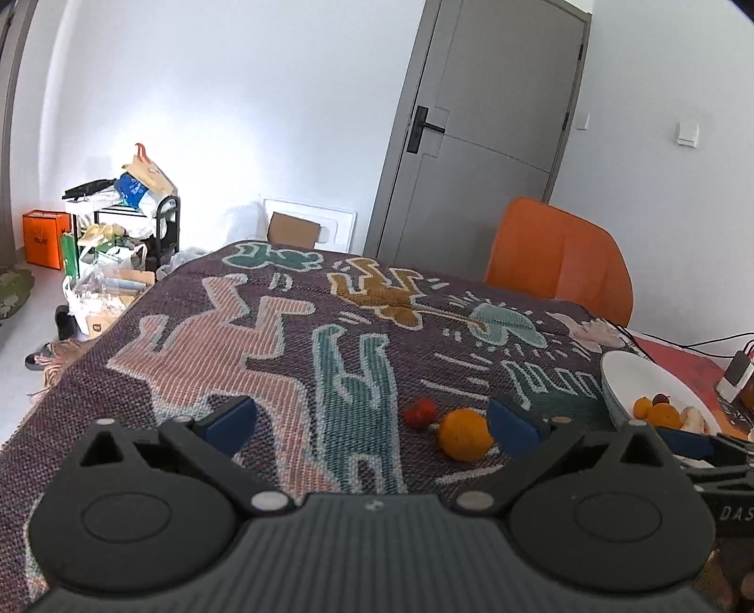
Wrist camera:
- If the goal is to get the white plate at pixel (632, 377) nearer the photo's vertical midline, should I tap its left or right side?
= right
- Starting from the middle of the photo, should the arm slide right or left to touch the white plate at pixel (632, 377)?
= right
